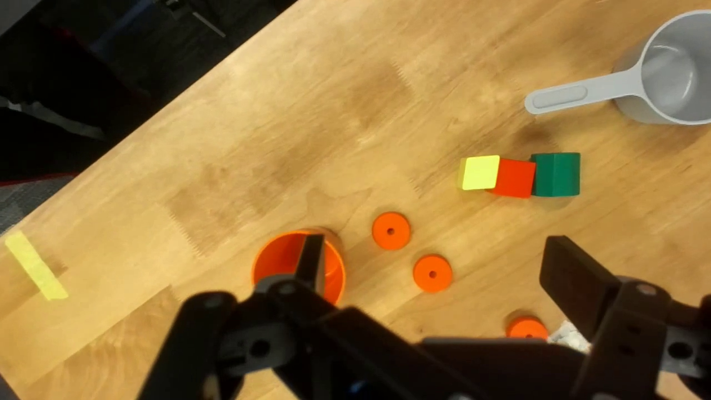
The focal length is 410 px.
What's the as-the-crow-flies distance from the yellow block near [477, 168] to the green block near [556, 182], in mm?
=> Close to 67 mm.
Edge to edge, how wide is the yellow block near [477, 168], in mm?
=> My estimate is 32 mm.
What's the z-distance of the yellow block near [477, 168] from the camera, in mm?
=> I'd estimate 356 mm.
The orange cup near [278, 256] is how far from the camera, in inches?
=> Depth: 14.3 in.
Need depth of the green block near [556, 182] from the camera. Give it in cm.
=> I'd say 34.9 cm.
